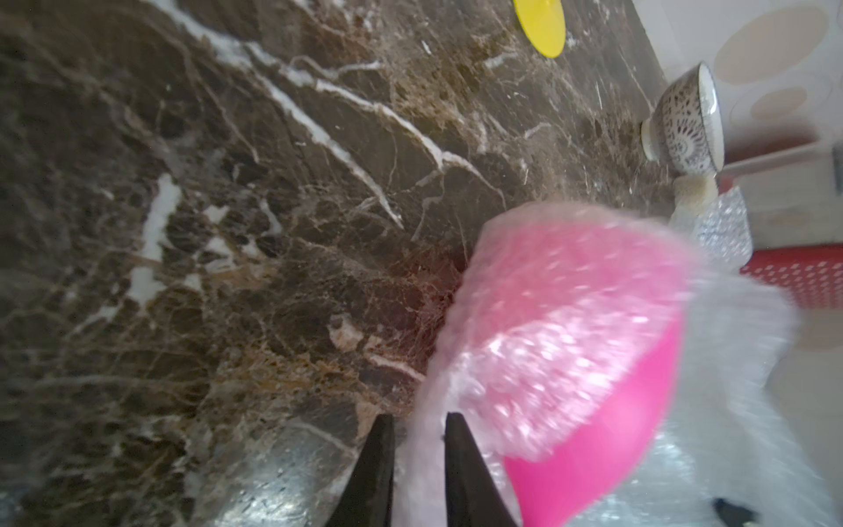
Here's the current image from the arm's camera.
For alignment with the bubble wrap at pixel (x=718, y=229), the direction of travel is right.
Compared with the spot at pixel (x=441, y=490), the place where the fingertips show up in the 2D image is higher.
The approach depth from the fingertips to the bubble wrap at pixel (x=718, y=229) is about 237 mm.
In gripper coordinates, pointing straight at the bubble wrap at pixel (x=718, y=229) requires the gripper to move down.
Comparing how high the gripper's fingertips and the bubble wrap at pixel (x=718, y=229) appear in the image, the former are lower.
